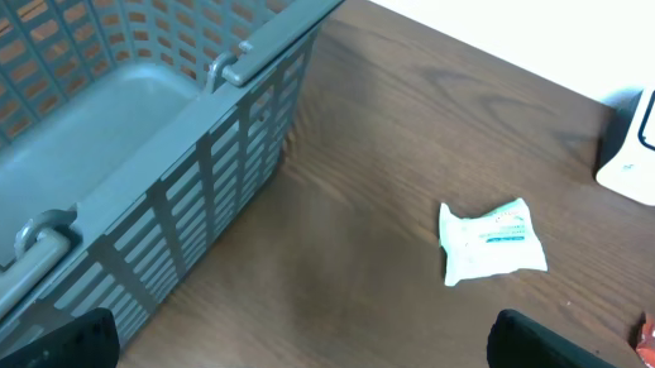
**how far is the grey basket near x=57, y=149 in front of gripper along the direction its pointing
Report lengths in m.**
about 0.341 metres

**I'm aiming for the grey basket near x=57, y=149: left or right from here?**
left

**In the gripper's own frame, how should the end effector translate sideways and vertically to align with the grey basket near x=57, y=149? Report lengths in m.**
0.262 metres left, 0.084 metres down

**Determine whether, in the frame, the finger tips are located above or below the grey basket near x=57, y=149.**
below

